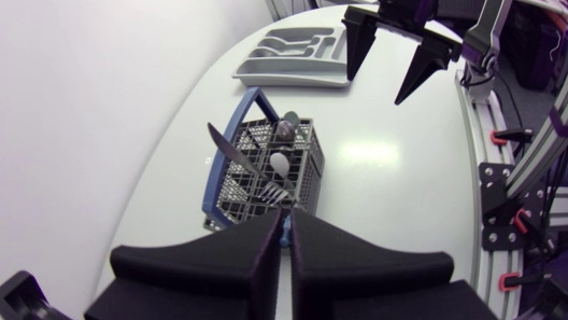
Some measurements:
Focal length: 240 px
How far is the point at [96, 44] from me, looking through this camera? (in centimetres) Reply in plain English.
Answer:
The point at [96, 44] sits 49.4 cm from the camera.
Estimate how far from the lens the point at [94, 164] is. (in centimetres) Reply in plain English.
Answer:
From where the picture was taken, the point at [94, 164] is about 55.2 cm away.
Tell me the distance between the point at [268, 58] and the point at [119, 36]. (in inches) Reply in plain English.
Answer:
The distance of the point at [268, 58] from the point at [119, 36] is about 19.4 in.
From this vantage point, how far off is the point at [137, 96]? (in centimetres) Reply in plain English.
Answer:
The range from the camera to the point at [137, 96] is 67.1 cm.
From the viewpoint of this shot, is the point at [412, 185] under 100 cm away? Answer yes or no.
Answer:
yes
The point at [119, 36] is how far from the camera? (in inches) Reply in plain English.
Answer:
The point at [119, 36] sits 22.1 in from the camera.
